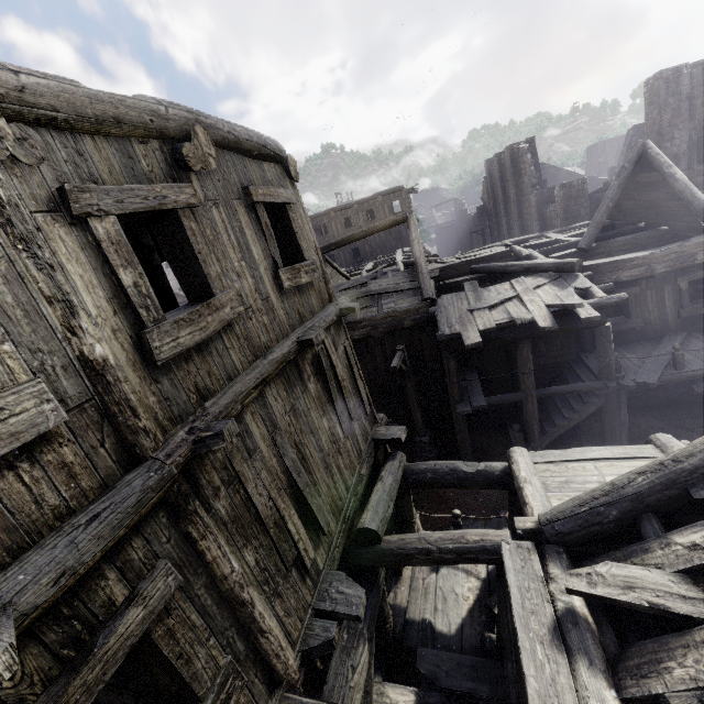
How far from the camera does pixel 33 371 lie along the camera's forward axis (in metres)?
2.21

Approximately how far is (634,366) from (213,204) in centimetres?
1287

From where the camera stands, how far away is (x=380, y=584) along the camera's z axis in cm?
519

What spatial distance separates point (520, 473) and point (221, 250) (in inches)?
218

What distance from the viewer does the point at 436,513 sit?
11.2m

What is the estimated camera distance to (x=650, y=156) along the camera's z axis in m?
13.3

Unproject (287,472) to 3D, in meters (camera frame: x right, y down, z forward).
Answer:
(-0.79, 1.48, 4.31)

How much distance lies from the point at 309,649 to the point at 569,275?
40.2ft

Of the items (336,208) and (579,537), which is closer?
(579,537)

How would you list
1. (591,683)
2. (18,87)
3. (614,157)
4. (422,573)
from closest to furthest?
(18,87) → (591,683) → (422,573) → (614,157)

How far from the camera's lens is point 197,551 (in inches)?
118

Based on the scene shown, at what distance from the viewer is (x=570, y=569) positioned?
12.7ft

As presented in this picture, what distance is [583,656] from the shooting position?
10.3 feet

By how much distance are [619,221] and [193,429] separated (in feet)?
67.5

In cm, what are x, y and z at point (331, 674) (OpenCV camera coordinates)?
(-24, 383, 417)

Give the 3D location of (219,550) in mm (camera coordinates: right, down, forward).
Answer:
(-1176, 1762, 3123)

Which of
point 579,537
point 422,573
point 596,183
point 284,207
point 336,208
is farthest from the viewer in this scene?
point 596,183

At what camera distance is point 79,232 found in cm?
263

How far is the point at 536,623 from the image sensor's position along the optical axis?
11.4ft

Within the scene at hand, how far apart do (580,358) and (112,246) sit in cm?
1406

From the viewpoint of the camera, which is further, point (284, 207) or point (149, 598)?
point (284, 207)

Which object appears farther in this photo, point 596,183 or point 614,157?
point 614,157

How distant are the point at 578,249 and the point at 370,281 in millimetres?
8311
